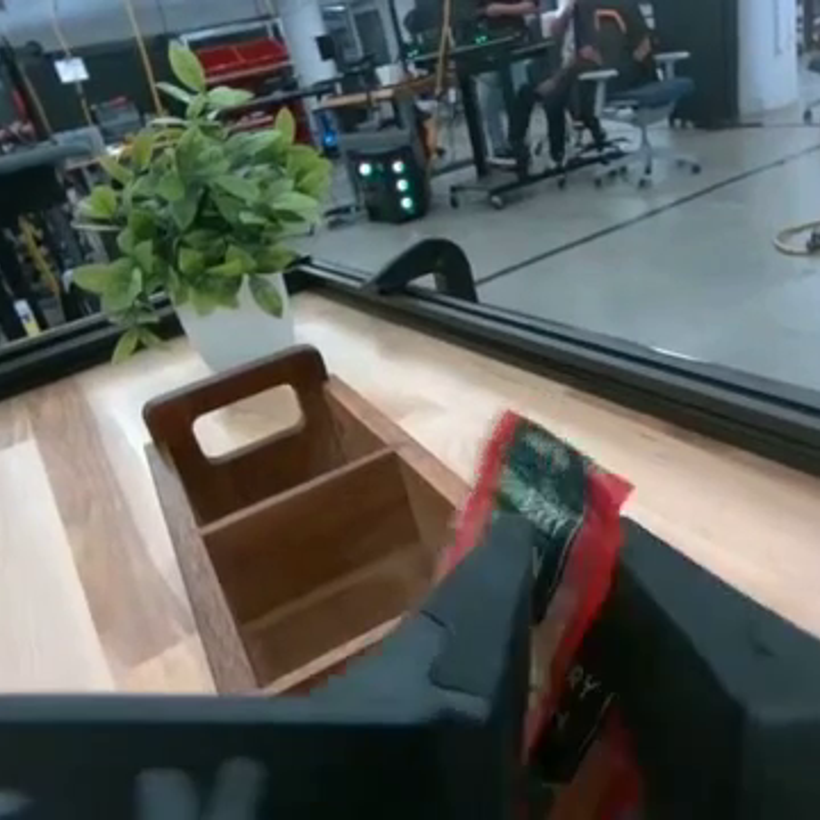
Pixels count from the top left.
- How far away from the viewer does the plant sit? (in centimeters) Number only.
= 41.3
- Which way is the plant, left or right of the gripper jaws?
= left
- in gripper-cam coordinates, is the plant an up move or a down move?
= up
